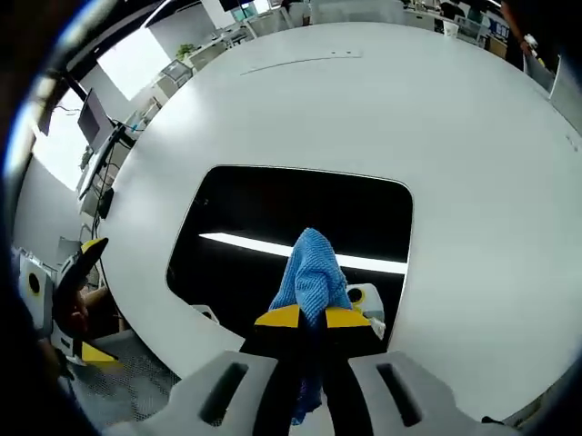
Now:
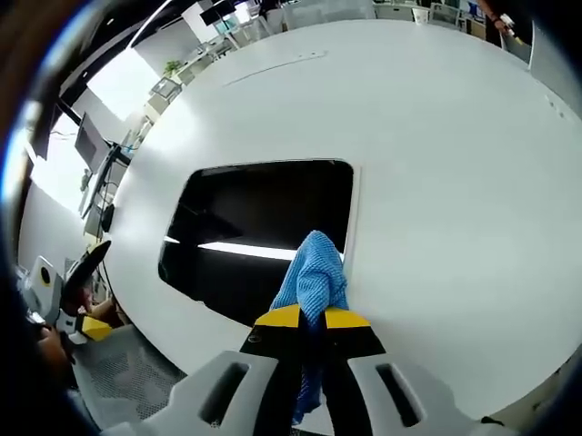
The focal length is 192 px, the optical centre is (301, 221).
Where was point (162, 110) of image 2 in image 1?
[171, 93]
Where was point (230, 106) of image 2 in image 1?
[249, 98]
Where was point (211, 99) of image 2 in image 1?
[226, 88]
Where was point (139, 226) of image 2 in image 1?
[139, 219]
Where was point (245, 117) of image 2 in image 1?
[267, 112]
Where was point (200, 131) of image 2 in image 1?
[214, 120]
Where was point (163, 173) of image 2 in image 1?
[169, 162]
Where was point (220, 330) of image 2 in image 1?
hidden
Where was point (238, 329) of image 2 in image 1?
hidden
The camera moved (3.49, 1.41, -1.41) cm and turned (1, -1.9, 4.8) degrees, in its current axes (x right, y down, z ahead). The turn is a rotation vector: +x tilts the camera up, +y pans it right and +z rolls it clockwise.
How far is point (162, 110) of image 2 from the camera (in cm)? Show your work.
Same point in image 1: (171, 93)
Lens distortion: too large to triangulate
Depth ≈ 253.9 cm
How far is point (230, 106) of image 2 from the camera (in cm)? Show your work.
Same point in image 1: (249, 98)
Lens distortion: too large to triangulate
Depth ≈ 30.2 cm
